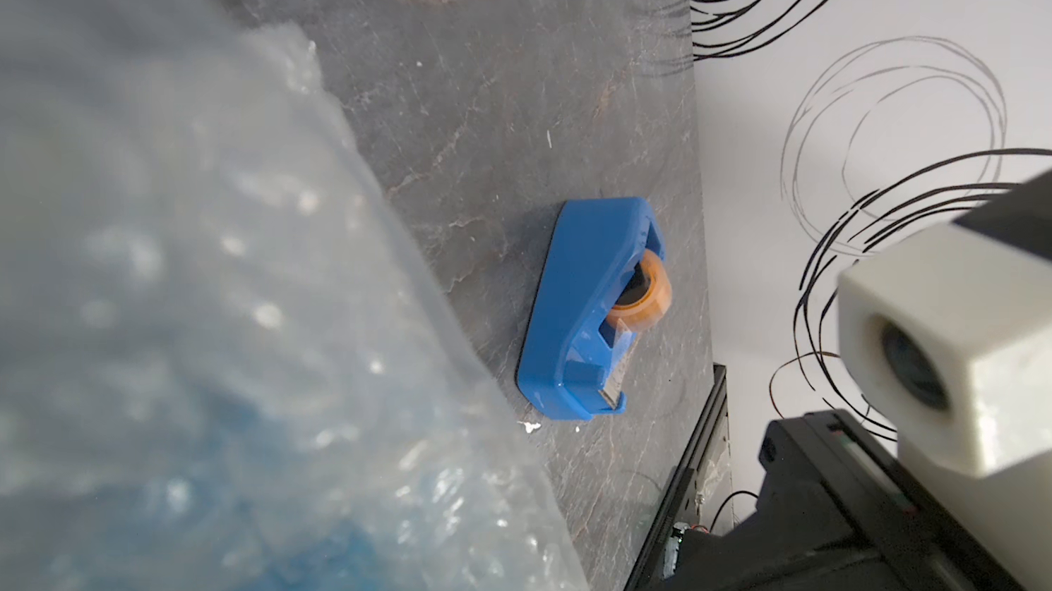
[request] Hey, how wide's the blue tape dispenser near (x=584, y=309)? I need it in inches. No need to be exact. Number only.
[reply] 3
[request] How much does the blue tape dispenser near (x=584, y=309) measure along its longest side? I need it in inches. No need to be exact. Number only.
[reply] 5
